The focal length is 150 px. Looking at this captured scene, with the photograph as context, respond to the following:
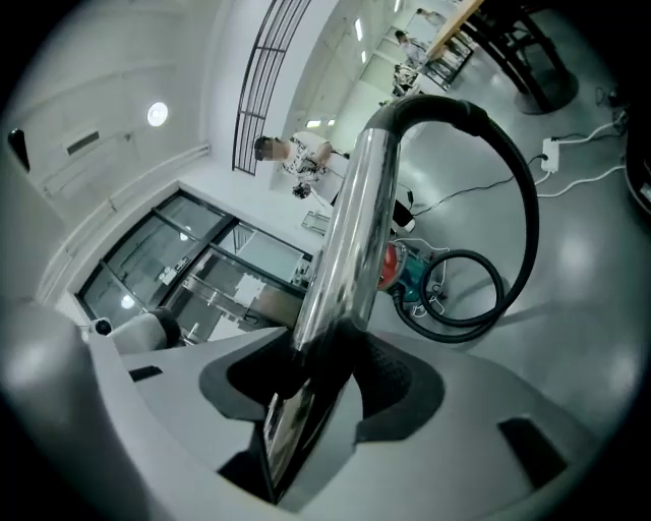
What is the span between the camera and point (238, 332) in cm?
226.4

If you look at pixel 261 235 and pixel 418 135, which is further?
pixel 261 235

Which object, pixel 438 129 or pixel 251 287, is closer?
pixel 438 129

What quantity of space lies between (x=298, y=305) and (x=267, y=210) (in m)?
2.366

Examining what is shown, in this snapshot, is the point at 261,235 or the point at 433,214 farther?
the point at 261,235

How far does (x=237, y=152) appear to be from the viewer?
3.535 m

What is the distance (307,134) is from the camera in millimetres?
1170

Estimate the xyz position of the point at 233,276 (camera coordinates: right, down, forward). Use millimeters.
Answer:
(-1688, 429, 2744)

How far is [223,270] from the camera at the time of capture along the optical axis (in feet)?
8.897

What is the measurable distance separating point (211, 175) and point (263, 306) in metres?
3.825

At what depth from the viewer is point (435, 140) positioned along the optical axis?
1462 millimetres

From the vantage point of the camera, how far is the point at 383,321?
1148 millimetres

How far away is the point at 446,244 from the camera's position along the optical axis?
888 millimetres

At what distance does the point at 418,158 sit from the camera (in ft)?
5.907

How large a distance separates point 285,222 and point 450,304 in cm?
348.6

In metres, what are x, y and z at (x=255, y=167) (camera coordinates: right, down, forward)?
(-1.770, -2.385, 3.718)

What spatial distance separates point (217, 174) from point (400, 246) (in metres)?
4.865

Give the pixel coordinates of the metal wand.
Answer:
(350, 235)
